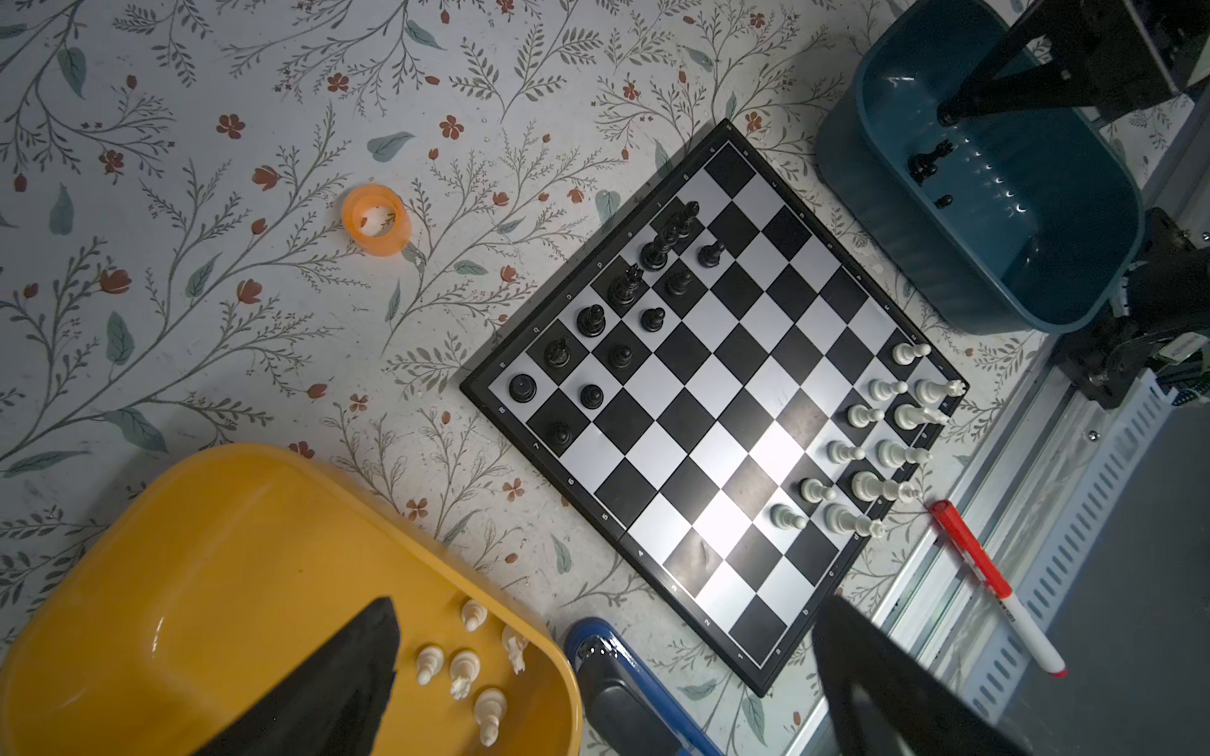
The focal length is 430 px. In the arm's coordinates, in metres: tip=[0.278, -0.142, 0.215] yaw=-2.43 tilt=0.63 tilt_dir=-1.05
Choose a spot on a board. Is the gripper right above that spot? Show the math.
Board: pixel (716, 421)
Spot straight below the gripper: (561, 504)
Error right in the image ≈ 0.108 m
Error up in the image ≈ 0.052 m
Image right, in the arm's axes = (cos(yaw), sin(yaw)) = (cos(-2.43), sin(-2.43)) = (-0.757, -0.653)
Image up, in the arm's axes = (-sin(yaw), cos(yaw)) = (0.653, -0.757)
Move = error right × image right + error up × image up = 0.108 × (-0.757, -0.653) + 0.052 × (0.653, -0.757) = (-0.048, -0.110) m
Goal = tip + move = (0.278, -0.142) + (-0.048, -0.110) = (0.230, -0.252) m
Distance to move = √((-0.048)² + (-0.110)²) = 0.120 m
Lined up (within 0.02 m)? 0.120 ≥ 0.02, so no
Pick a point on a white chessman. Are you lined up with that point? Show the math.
White chessman: pixel (842, 521)
Spot straight below the gripper: (561, 504)
Error right in the image ≈ 0.195 m
Error up in the image ≈ -0.014 m
Image right, in the arm's axes = (cos(yaw), sin(yaw)) = (cos(-2.43), sin(-2.43)) = (-0.757, -0.653)
Image up, in the arm's axes = (-sin(yaw), cos(yaw)) = (0.653, -0.757)
Move = error right × image right + error up × image up = 0.195 × (-0.757, -0.653) + (-0.014) × (0.653, -0.757) = (-0.157, -0.117) m
Goal = tip + move = (0.278, -0.142) + (-0.157, -0.117) = (0.121, -0.259) m
Distance to move = √((-0.157)² + (-0.117)²) = 0.196 m
Lined up (within 0.02 m)? 0.196 ≥ 0.02, so no
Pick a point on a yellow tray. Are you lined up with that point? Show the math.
Yellow tray: pixel (254, 549)
Spot straight below the gripper: (561, 504)
Error right in the image ≈ -0.186 m
Error up in the image ≈ -0.019 m
Image right, in the arm's axes = (cos(yaw), sin(yaw)) = (cos(-2.43), sin(-2.43)) = (-0.757, -0.653)
Image up, in the arm's axes = (-sin(yaw), cos(yaw)) = (0.653, -0.757)
Move = error right × image right + error up × image up = -0.186 × (-0.757, -0.653) + (-0.019) × (0.653, -0.757) = (0.128, 0.136) m
Goal = tip + move = (0.278, -0.142) + (0.128, 0.136) = (0.406, -0.006) m
Distance to move = √(0.128² + 0.136²) = 0.187 m
Lined up (within 0.02 m)? 0.187 ≥ 0.02, so no
